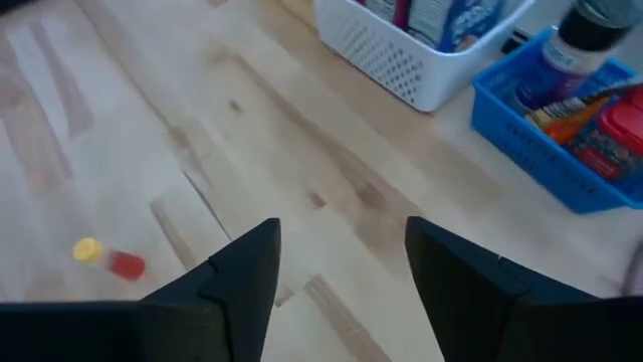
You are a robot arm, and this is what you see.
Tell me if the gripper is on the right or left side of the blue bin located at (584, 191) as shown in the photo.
left
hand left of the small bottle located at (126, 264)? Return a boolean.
false
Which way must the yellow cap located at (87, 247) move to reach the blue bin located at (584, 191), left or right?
right
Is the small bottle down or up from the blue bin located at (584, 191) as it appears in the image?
down
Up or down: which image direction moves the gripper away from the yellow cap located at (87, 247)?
up
